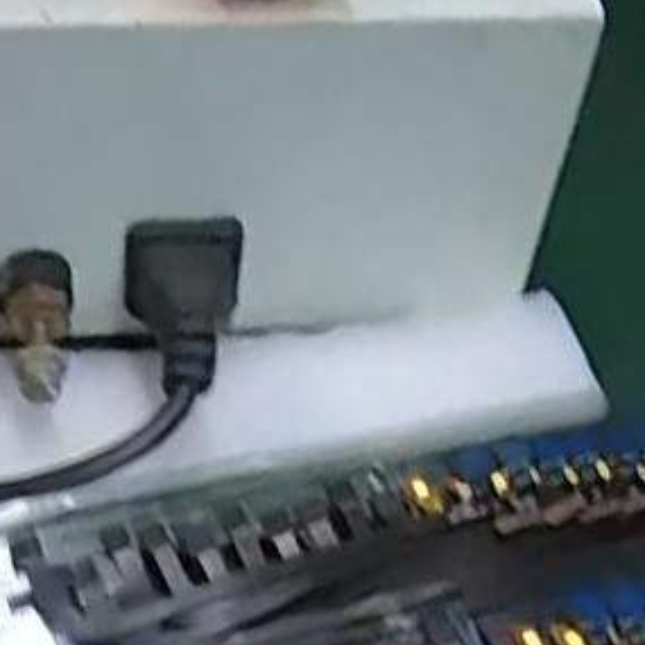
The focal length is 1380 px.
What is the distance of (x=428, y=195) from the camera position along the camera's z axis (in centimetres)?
33.7

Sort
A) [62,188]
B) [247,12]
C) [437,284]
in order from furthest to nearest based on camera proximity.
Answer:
1. [437,284]
2. [62,188]
3. [247,12]

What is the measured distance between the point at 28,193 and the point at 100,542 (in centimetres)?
8.1

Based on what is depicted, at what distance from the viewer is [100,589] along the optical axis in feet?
0.991

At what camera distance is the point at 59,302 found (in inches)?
12.79

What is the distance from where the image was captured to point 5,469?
1.021 feet

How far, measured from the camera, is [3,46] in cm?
28.1

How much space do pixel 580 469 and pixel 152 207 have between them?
0.392ft

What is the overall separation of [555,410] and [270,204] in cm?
8.9

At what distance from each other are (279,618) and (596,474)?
88mm

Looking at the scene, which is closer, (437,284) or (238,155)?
(238,155)

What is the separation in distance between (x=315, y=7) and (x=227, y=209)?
0.058 metres

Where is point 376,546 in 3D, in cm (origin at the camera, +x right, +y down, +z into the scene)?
(1.2, 5.0, 31.4)

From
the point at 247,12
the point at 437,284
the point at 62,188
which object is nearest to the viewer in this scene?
the point at 247,12

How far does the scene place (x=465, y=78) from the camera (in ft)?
1.027

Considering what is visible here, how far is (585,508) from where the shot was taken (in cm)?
32.9

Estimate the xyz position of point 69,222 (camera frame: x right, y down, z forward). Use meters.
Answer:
(-0.060, -0.024, 0.325)

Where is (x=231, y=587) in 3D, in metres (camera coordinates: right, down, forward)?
(-0.020, 0.057, 0.302)

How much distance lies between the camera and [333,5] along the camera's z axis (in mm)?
297

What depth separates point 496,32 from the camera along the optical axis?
30.5 cm

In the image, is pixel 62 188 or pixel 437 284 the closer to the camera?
pixel 62 188

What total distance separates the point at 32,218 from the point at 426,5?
0.103 meters
